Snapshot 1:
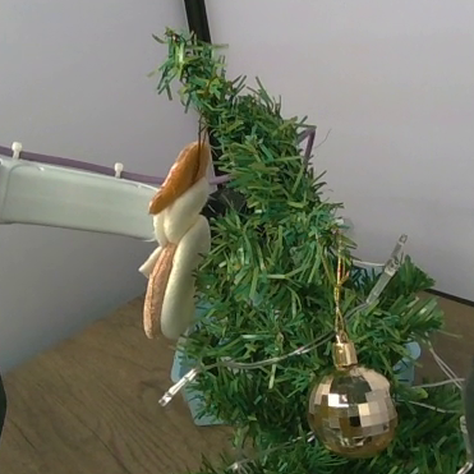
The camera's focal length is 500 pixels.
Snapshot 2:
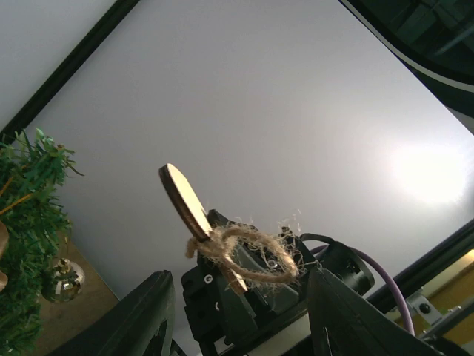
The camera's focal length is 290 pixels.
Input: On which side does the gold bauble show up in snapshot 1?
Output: right
